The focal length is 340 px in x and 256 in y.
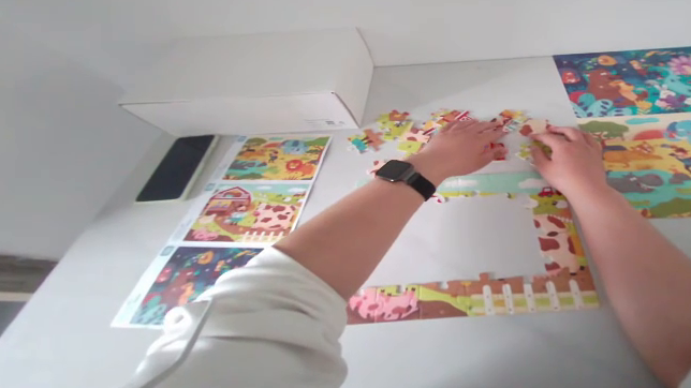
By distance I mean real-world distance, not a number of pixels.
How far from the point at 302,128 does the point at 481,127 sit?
0.333 meters

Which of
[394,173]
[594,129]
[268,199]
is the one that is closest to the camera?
[394,173]

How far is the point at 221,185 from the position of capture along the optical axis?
2.201 feet

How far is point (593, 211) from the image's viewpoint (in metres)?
0.370

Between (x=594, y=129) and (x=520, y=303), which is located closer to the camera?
(x=520, y=303)

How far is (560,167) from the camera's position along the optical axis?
1.324ft

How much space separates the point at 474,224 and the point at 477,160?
118mm

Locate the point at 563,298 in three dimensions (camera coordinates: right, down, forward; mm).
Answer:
(255, 171, 396)

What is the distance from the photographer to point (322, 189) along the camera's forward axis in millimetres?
597

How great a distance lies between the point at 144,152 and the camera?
756 millimetres

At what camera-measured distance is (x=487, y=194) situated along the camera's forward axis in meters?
0.485

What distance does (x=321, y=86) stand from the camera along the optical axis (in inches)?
26.31

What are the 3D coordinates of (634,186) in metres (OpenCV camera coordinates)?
(0.408, 0.003, 0.406)

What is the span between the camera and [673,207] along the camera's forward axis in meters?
0.374

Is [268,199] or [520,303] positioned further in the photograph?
[268,199]

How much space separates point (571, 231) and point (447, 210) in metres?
0.176

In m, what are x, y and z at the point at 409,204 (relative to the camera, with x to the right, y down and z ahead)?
(0.074, 0.019, 0.415)

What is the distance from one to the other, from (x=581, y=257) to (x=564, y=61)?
1.654 ft

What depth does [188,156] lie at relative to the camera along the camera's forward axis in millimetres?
725

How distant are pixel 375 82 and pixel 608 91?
469 mm

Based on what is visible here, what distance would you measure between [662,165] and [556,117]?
0.195m

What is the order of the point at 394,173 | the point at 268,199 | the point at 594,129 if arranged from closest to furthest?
the point at 394,173, the point at 594,129, the point at 268,199

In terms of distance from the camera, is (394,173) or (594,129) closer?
(394,173)
